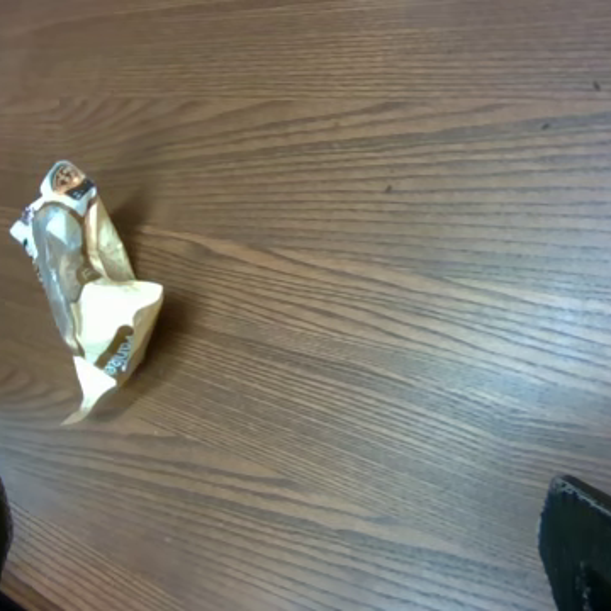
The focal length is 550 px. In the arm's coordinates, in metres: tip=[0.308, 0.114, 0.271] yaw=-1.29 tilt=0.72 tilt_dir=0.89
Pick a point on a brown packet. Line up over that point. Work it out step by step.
Brown packet: at (104, 304)
Spot straight below the gripper: (478, 418)
Gap right in the image ≈ -0.252 m
Gap up in the image ≈ 0.079 m
Image right, in the arm's axes = (cos(yaw), sin(yaw)) = (cos(-1.29), sin(-1.29)) = (0.277, -0.961)
Image up, in the arm's axes = (-sin(yaw), cos(yaw)) = (0.961, 0.277)
Move = gap right × image right + gap up × image up = -0.252 × (0.277, -0.961) + 0.079 × (0.961, 0.277) = (0.006, 0.264) m
Target = tip + move = (0.308, 0.114) + (0.006, 0.264) = (0.314, 0.378) m
Length of the move = √(0.006² + 0.264²) = 0.264 m
Lined up before moving (within 0.02 m)? 0.264 ≥ 0.02, so no
